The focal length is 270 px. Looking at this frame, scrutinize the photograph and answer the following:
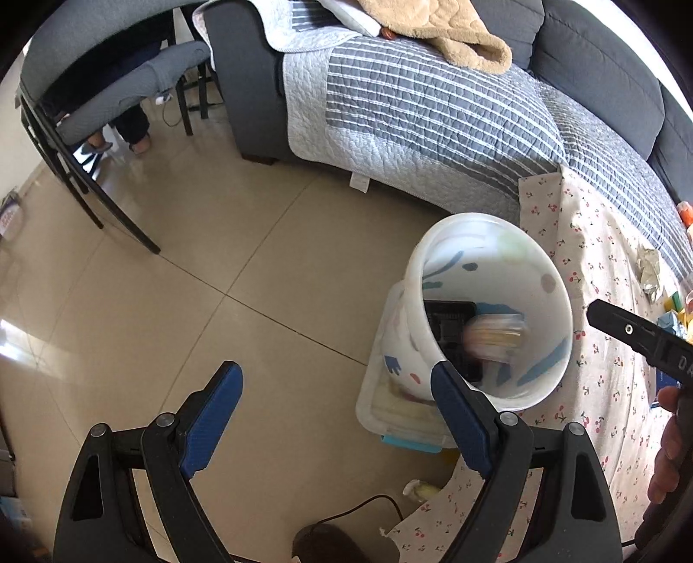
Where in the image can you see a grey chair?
(108, 100)

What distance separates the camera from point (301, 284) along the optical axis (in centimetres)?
54.8

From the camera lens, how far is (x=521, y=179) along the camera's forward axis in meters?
0.355

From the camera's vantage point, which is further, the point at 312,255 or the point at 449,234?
the point at 312,255

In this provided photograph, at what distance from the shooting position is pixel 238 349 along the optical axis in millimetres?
492

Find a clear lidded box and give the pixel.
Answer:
[390, 415]

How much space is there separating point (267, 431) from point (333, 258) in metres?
0.378

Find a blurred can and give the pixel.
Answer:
[494, 335]

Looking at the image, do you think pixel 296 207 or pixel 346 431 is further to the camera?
pixel 296 207

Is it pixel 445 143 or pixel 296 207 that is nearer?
pixel 445 143

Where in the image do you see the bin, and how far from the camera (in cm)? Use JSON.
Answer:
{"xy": [550, 277], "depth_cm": 22.0}

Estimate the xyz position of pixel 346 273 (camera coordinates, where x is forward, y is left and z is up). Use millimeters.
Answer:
(559, -15, 39)

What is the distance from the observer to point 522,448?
0.169 feet

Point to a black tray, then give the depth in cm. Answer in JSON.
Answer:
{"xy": [446, 315], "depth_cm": 37.0}

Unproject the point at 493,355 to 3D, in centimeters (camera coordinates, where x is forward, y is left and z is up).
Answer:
(28.5, -19.3, -7.9)

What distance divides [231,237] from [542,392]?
2.136 feet

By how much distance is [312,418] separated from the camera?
0.441m

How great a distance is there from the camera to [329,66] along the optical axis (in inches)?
14.07

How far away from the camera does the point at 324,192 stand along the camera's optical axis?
0.655 metres

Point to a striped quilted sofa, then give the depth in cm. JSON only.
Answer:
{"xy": [433, 108], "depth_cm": 35.4}

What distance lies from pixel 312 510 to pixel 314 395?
23.2cm

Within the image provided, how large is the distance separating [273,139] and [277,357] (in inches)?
20.88

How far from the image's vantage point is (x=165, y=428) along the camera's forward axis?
0.199 ft
